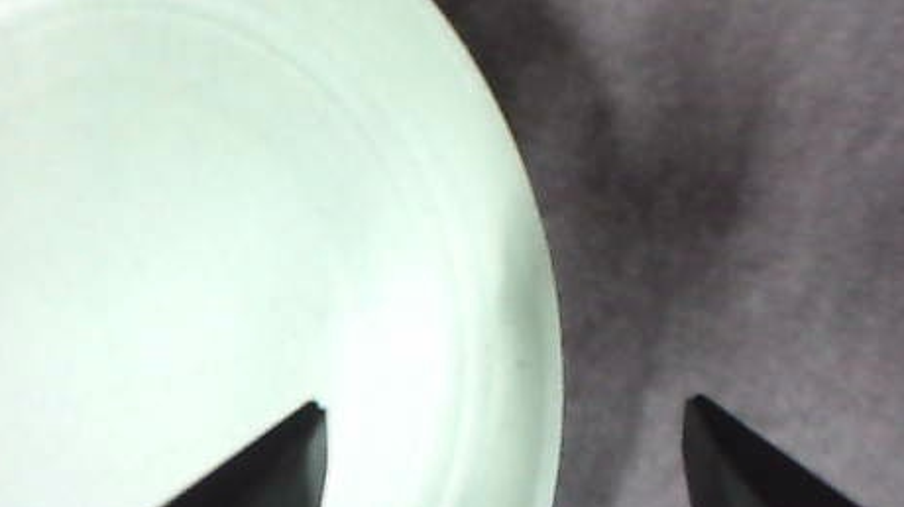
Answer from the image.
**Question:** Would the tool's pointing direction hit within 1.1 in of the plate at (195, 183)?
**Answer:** No

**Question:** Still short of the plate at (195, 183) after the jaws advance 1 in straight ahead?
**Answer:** Yes

